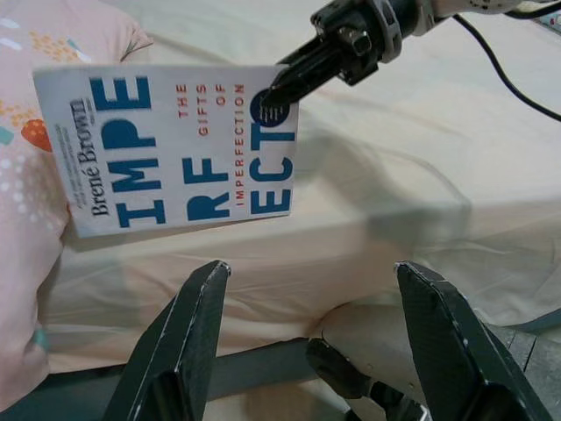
The book cover measures 13 cm across.
Measured from the camera, the book cover is 28 cm away.
Tip to tip, the book cover measures about 18 cm.
